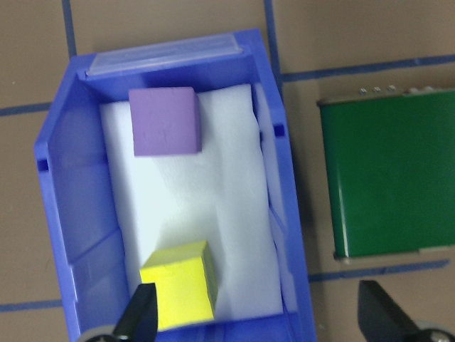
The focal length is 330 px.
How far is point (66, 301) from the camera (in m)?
0.270
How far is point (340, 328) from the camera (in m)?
0.408
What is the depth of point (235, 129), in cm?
36.1
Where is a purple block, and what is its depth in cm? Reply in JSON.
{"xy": [164, 122], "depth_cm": 30.9}
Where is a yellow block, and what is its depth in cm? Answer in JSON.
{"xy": [179, 284], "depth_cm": 31.1}
